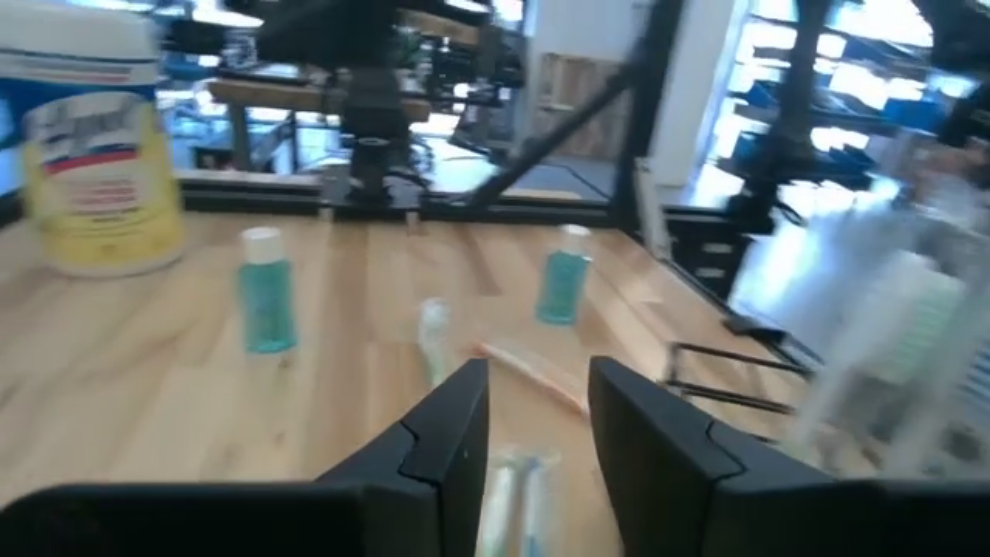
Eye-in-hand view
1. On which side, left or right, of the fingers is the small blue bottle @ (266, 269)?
left
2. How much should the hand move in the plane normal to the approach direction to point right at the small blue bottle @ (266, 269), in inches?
left 7; down 2
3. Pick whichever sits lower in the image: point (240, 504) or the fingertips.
point (240, 504)
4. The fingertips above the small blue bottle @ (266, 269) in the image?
no
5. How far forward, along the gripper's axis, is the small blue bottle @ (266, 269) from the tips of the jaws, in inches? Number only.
9
